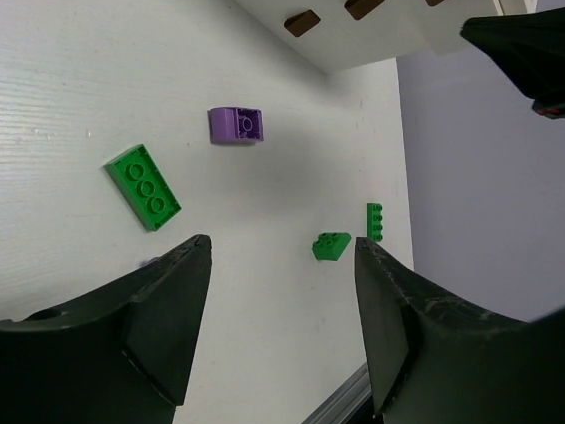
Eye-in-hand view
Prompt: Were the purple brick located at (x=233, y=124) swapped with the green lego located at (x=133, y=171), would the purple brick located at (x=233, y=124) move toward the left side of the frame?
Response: yes

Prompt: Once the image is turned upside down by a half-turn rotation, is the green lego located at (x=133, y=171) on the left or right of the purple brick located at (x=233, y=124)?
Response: right

